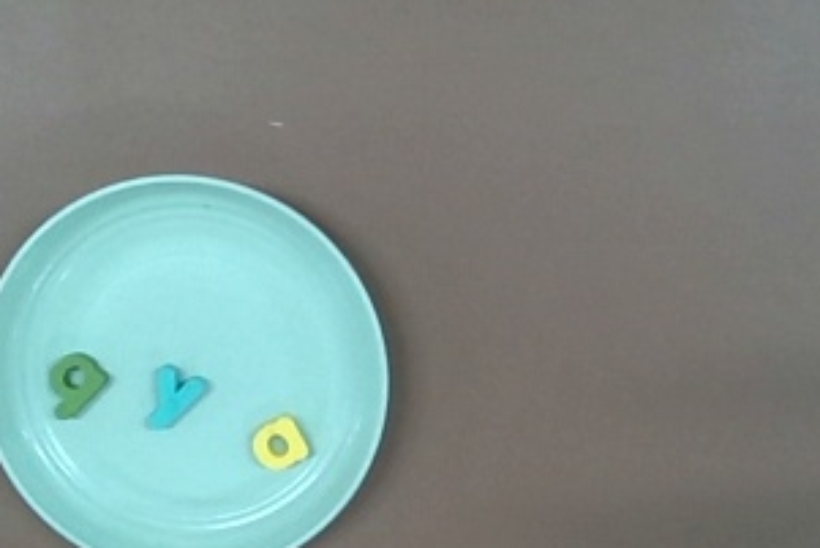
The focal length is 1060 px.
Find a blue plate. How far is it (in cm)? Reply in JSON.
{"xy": [175, 276], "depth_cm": 51.6}
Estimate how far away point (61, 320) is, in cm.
52.0
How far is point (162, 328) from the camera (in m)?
0.523
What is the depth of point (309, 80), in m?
0.503
